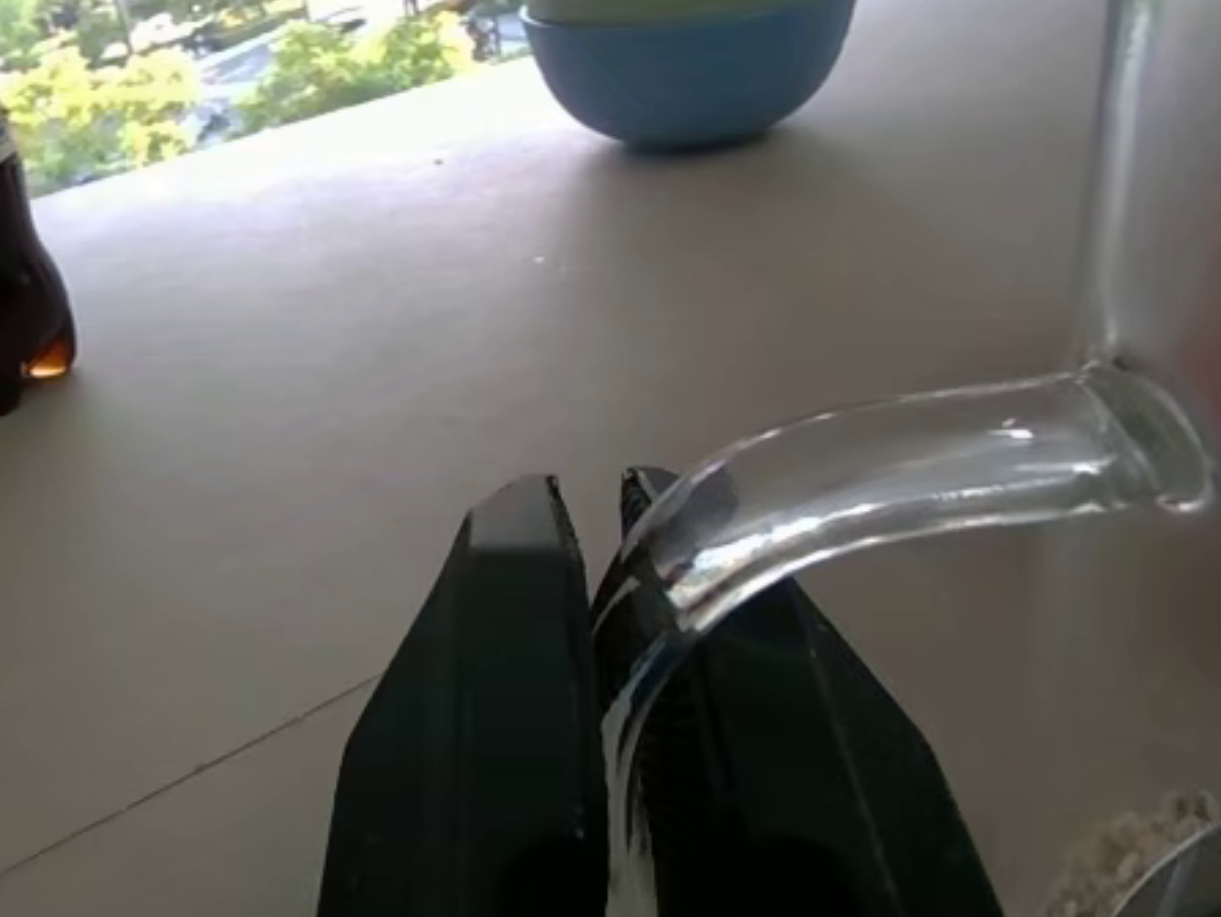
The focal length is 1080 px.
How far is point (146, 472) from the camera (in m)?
0.26
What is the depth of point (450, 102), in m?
0.56
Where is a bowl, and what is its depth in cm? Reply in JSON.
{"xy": [614, 61], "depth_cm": 39.6}
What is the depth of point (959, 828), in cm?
6.3
